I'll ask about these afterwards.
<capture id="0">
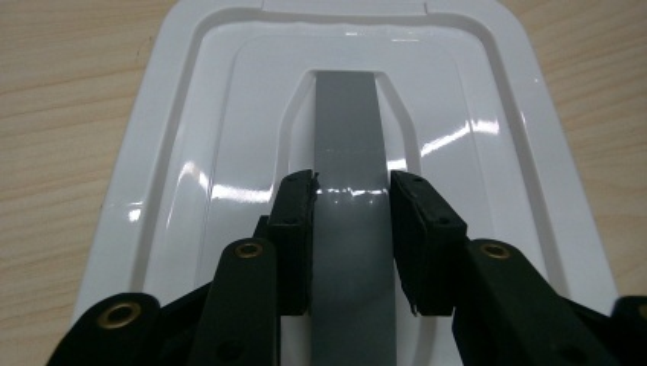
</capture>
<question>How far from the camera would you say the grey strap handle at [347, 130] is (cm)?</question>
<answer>11.6 centimetres</answer>
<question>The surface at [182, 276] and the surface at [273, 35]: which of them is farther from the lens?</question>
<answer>the surface at [273, 35]</answer>
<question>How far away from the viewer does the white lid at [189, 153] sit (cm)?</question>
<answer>13.1 centimetres</answer>
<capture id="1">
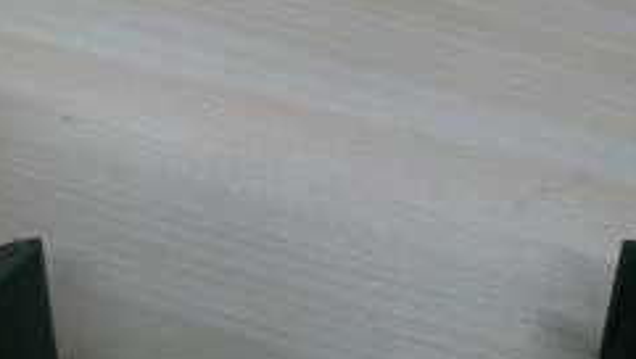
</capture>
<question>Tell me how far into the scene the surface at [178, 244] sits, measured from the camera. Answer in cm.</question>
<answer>10.8 centimetres</answer>
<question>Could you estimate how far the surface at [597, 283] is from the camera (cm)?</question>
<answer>11.0 centimetres</answer>
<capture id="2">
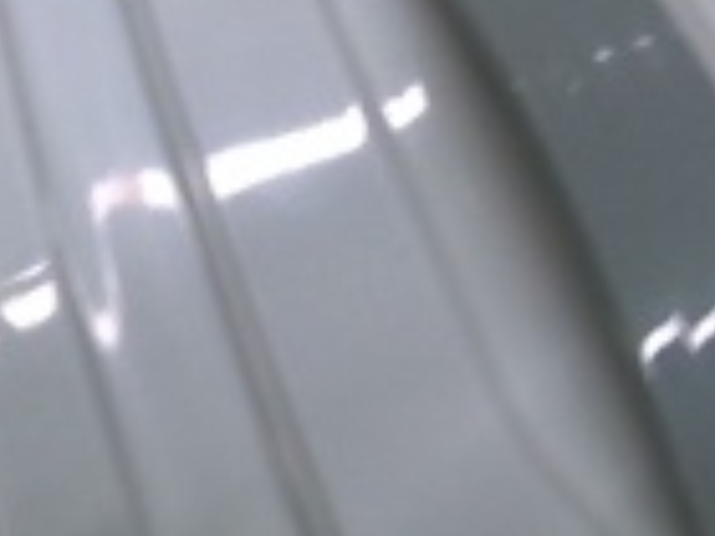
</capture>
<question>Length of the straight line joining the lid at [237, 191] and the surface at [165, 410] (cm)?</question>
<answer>3.3 centimetres</answer>
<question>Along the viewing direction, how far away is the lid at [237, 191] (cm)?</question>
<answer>15.0 centimetres</answer>
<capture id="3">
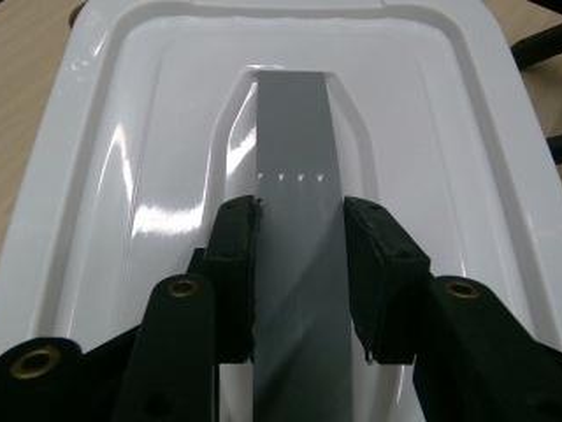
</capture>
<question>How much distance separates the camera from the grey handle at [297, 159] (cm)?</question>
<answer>10.8 centimetres</answer>
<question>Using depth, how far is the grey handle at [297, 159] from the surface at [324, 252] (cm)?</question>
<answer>2.8 centimetres</answer>
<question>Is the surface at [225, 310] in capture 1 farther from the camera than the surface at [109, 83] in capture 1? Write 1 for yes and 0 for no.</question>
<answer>0</answer>
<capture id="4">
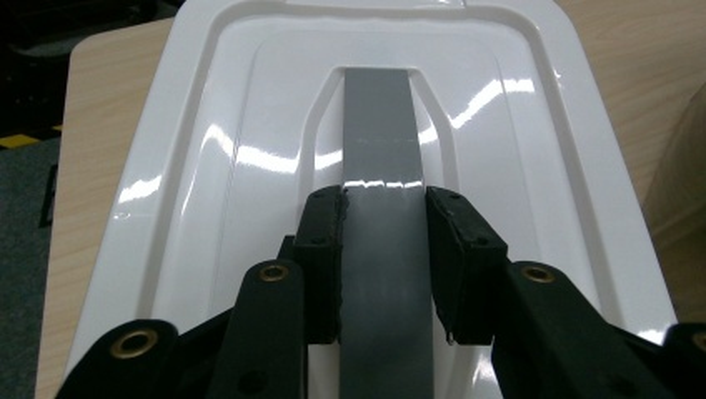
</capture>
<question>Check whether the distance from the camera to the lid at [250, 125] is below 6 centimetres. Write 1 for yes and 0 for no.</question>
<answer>0</answer>
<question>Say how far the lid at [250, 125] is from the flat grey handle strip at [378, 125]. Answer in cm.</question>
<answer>4.4 centimetres</answer>
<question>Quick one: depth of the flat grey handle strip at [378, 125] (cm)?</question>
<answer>11.0 centimetres</answer>
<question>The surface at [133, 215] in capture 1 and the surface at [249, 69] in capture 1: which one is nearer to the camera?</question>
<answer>the surface at [133, 215] in capture 1</answer>
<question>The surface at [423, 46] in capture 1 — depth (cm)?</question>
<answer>13.7 centimetres</answer>
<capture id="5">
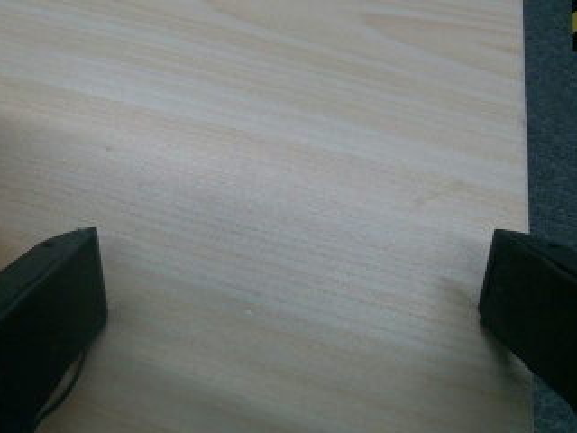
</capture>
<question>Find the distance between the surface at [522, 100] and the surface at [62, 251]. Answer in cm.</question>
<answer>14.6 centimetres</answer>
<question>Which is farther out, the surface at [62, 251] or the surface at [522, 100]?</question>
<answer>the surface at [522, 100]</answer>
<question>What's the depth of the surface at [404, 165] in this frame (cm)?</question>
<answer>12.3 centimetres</answer>
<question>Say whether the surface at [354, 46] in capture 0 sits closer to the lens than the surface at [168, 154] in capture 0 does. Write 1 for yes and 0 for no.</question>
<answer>0</answer>
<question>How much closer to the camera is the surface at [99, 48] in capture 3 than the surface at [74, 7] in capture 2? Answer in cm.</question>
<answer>2.5 centimetres</answer>
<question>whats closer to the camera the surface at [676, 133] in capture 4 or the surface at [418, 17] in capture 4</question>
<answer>the surface at [418, 17] in capture 4</answer>
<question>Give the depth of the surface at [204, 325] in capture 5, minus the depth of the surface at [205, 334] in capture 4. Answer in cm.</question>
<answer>3.4 centimetres</answer>
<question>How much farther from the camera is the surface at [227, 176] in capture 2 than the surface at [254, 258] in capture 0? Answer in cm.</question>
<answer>8.3 centimetres</answer>
